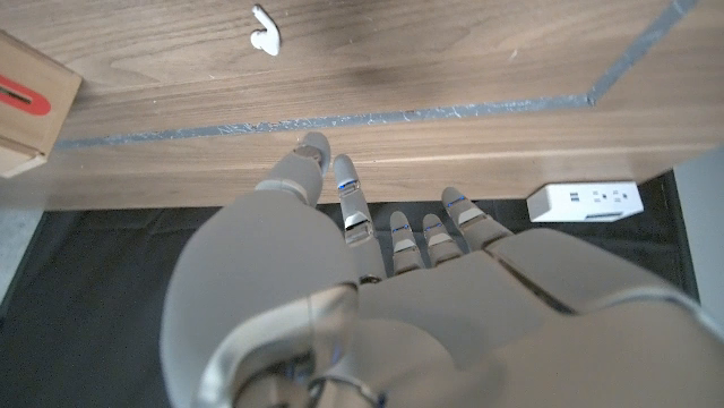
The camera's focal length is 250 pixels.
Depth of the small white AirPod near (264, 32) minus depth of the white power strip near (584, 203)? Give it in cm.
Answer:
Around -20.9 cm.
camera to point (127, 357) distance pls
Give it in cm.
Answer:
Around 54.0 cm.
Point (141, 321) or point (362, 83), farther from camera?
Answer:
Point (141, 321).
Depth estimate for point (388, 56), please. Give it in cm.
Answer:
Around 21.9 cm.
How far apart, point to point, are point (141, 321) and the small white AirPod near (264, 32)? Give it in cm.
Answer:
Around 64.2 cm.
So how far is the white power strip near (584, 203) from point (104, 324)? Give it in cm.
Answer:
Around 98.4 cm.
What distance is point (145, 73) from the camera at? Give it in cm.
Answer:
Around 24.4 cm.
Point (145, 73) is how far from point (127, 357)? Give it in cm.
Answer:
Around 58.3 cm.
